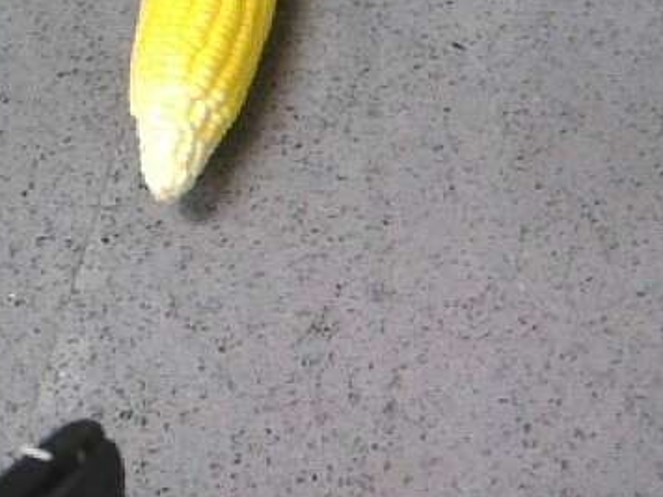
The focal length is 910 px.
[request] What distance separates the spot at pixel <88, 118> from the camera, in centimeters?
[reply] 35.4 cm
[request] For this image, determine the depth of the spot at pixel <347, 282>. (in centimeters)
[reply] 30.4 cm
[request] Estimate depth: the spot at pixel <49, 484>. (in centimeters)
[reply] 9.7 cm
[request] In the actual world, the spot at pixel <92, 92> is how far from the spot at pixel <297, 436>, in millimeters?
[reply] 165 mm
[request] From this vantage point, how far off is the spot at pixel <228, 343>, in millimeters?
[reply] 296 mm
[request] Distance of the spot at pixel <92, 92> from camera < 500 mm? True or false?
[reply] true
